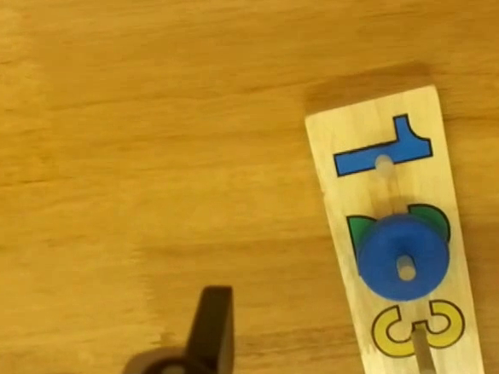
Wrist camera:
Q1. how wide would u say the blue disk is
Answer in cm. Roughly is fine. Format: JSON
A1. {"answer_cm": 4}

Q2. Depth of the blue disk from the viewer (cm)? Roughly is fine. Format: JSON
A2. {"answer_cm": 25}

